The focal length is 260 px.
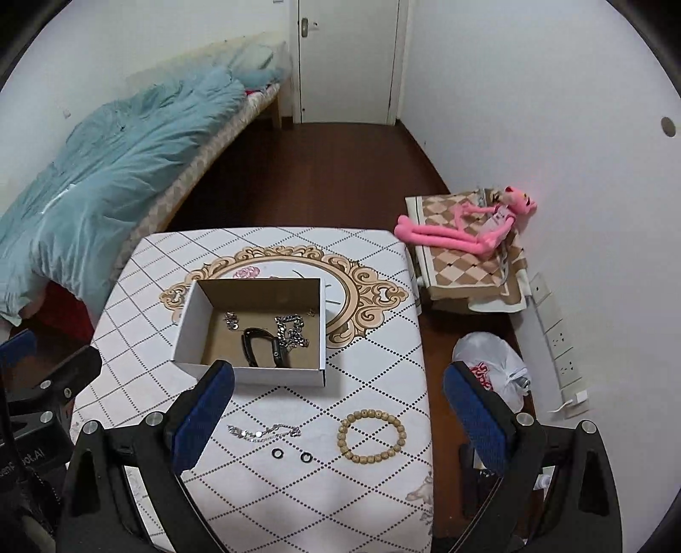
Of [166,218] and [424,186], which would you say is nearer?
[166,218]

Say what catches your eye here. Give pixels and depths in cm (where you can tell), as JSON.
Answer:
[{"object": "white plastic bag", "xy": [494, 362], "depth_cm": 63.2}, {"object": "open cardboard box", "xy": [187, 326], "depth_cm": 29.7}, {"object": "patterned table", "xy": [370, 383], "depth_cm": 32.2}, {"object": "closed door", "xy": [347, 60]}, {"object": "thin silver chain", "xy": [264, 432]}, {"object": "black wristband", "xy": [261, 346], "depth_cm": 34.5}]

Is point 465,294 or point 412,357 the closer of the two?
point 412,357

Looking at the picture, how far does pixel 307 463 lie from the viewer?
0.258 meters

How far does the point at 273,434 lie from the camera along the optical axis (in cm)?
27.7

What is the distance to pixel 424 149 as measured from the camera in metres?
1.556

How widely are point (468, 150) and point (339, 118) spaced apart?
1530 millimetres

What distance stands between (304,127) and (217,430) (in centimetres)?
234.3

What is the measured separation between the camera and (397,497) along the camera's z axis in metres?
0.231

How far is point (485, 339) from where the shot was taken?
723mm

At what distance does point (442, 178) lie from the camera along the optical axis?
1.354 meters

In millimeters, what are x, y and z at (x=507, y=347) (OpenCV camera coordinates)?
(511, 177, 663)

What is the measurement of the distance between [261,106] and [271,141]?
516 millimetres

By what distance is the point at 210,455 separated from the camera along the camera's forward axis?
0.252m

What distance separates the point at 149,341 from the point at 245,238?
10.26 inches

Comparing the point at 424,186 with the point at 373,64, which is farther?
the point at 373,64

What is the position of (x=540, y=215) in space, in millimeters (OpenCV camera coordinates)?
(620, -227, 606)

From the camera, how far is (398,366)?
33.6 cm
